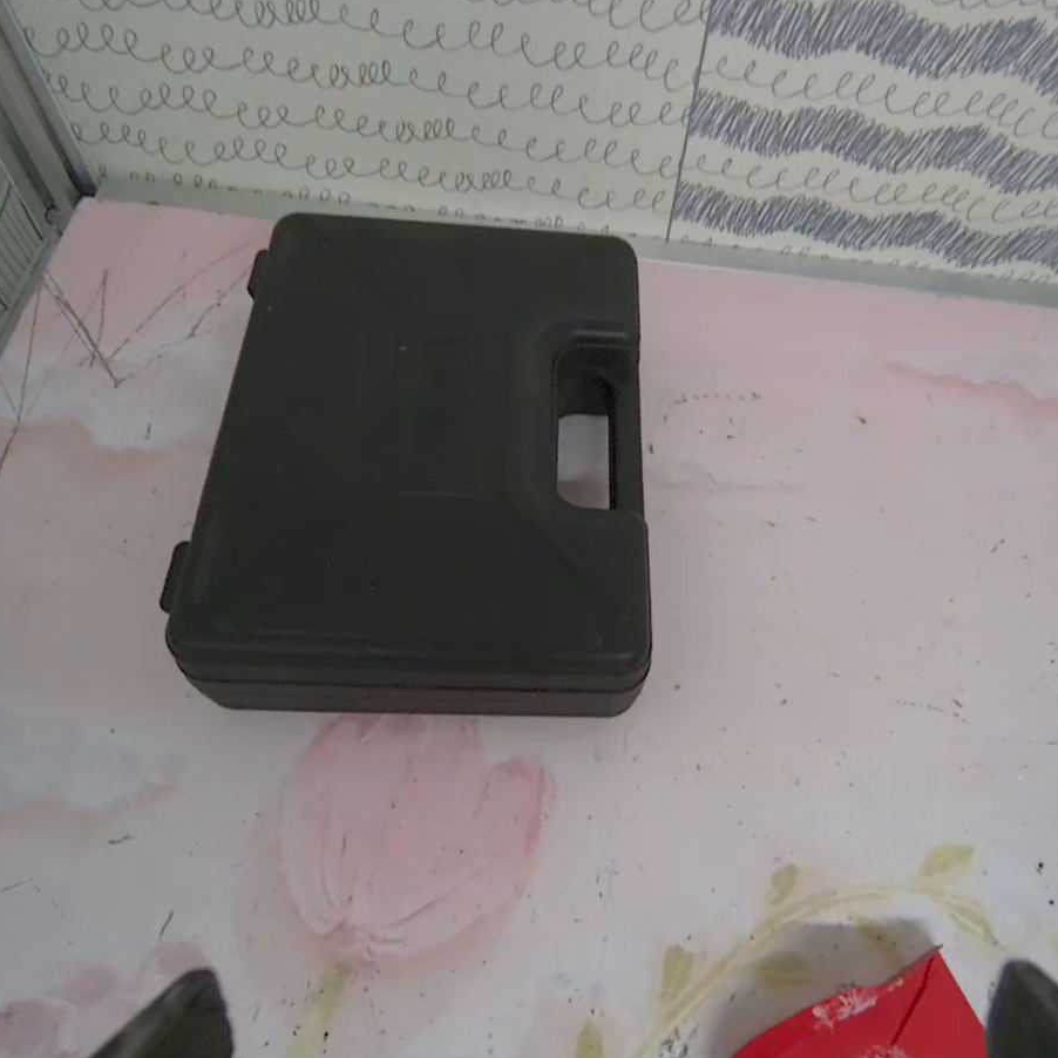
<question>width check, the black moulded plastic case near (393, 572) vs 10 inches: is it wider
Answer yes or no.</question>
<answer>No.</answer>
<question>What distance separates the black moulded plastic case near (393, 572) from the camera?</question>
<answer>Somewhere near 31.0 centimeters.</answer>
